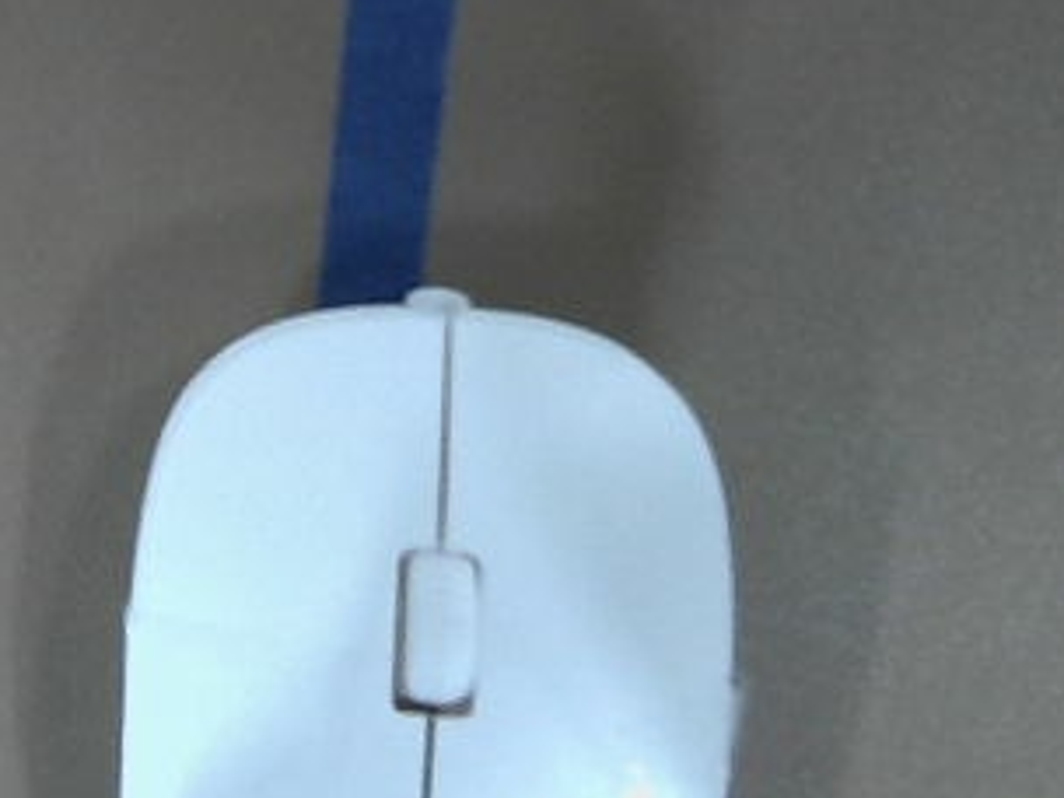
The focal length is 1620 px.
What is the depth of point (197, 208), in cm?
15.6
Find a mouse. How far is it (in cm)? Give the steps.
Position in the image: (428, 673)
Opposite edges: (127, 642), (733, 642)
Span in pixels = 733 - 127 = 606 px
True span: about 5.6 cm
Distance = focal length * true span / span in pixels = 1620 * 5.6 / 606 = 15.0 cm
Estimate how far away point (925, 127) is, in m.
0.15
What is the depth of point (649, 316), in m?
0.16
